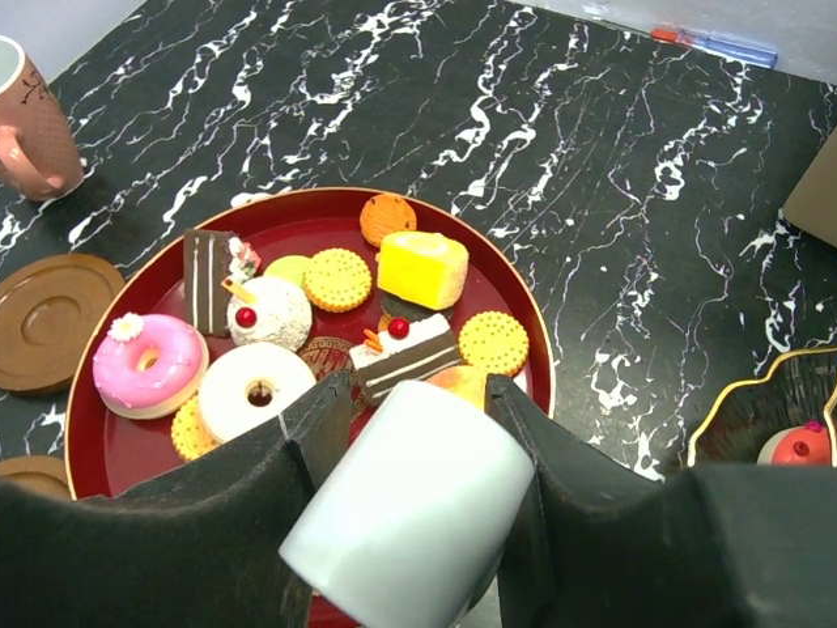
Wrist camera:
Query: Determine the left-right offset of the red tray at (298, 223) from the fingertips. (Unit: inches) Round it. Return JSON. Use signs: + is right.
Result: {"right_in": -4}
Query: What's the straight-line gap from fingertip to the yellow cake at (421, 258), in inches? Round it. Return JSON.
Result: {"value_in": 9}
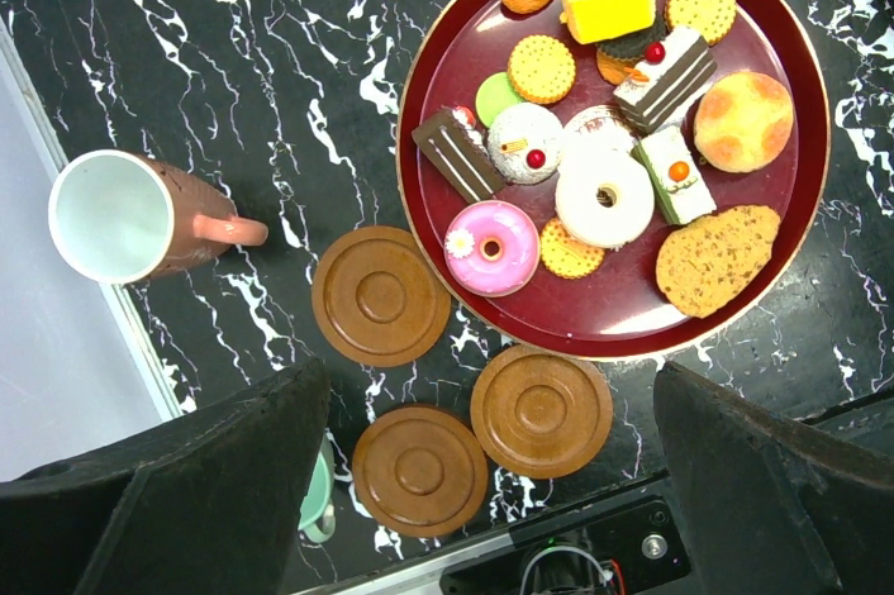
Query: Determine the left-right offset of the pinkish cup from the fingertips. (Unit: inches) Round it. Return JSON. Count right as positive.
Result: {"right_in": -9}
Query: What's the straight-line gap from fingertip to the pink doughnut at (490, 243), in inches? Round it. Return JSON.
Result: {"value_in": 10}
